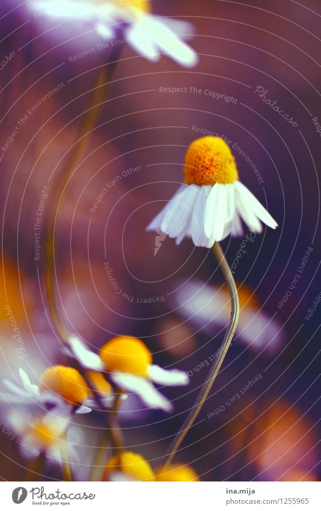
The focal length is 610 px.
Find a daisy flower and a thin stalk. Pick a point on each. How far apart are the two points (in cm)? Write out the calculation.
Daisy flower: pixel (211, 198), depth ≈ 9.0 cm
Thin stalk: pixel (64, 182), depth ≈ 9.2 cm
Difference across the image ≈ 2.2 cm
Depth difference = 9.2 − 9.0 = 0.2 cm
Straight-line distance = √(difference across the image² + depth difference²) = √(2.2² + 0.2²) = 2.2 cm
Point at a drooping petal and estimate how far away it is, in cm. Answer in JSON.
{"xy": [142, 390], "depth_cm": 9.3}
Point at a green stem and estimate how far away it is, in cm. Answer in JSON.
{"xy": [220, 357], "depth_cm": 9.4}
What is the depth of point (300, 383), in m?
0.095
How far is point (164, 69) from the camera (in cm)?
9.2
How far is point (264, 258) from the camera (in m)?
0.094
